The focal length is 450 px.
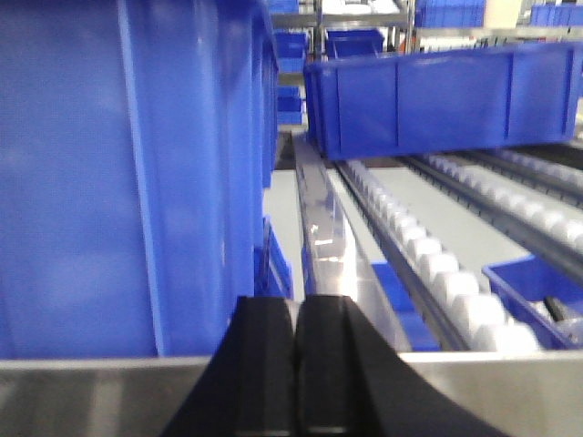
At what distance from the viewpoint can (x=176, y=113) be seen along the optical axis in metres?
0.169

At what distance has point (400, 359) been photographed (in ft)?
0.276

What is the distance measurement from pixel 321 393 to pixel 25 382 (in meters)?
0.155

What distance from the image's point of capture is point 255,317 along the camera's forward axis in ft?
0.331

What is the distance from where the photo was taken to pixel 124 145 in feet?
0.546

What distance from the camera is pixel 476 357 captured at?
189 millimetres

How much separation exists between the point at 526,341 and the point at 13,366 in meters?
0.242

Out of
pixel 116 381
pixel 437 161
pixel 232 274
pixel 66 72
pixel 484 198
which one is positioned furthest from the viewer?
pixel 437 161

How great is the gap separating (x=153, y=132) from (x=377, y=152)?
0.635 metres

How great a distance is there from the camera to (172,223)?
181 millimetres

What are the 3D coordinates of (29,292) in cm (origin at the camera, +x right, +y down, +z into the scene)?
(-10.4, 3.6, 18.1)

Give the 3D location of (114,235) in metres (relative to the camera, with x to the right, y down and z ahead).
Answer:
(-0.068, 0.012, 0.176)

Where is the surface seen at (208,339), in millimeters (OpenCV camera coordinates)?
(-36, 59, 197)

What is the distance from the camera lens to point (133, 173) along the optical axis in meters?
0.169

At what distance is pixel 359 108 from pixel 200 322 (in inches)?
23.96

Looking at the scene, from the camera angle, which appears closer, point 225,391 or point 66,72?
point 225,391

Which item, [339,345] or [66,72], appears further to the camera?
[66,72]

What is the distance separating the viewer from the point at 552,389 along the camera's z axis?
18.9 cm

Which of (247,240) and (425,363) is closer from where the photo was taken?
(425,363)

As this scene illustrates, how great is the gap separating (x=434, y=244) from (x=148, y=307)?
25.9 cm

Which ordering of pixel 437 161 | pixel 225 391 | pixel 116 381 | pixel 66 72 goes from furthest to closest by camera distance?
pixel 437 161 > pixel 116 381 > pixel 66 72 > pixel 225 391

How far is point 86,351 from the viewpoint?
190mm

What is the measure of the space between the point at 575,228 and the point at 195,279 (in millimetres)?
371
